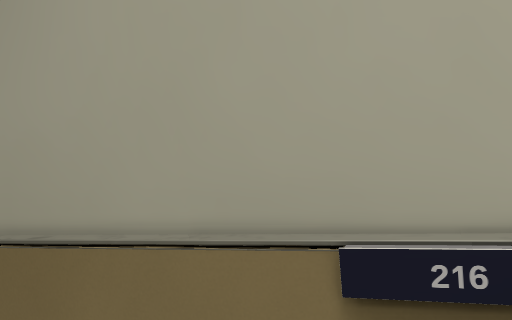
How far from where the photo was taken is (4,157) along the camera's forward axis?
710 mm

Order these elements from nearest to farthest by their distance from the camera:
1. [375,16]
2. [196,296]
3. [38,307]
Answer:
[375,16]
[196,296]
[38,307]

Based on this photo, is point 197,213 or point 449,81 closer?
point 449,81

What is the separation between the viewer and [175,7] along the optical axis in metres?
0.587

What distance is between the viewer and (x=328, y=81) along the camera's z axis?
52.4cm

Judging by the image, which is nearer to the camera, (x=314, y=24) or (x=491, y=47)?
(x=491, y=47)

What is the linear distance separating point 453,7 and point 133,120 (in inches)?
15.42

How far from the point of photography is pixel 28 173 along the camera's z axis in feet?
2.281

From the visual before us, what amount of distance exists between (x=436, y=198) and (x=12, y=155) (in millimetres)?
578

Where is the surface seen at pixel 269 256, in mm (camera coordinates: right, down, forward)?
(14, 103, 518)

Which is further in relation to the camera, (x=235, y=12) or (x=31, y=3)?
(x=31, y=3)

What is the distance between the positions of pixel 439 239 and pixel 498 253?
0.052 m

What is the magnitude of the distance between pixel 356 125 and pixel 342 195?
0.253ft

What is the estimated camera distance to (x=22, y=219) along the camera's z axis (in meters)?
0.706

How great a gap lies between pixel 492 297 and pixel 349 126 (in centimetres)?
21.1

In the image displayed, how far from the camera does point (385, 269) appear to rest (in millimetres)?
455

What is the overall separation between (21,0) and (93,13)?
127 millimetres

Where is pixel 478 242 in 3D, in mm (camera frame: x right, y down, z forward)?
(201, 75, 439)

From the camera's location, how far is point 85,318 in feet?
2.030

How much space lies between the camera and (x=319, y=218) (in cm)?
53.9

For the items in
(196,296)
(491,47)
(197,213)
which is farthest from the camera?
(197,213)

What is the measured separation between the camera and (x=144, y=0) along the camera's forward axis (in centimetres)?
60.2

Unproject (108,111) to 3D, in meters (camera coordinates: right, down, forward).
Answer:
(-0.193, -0.063, 0.635)
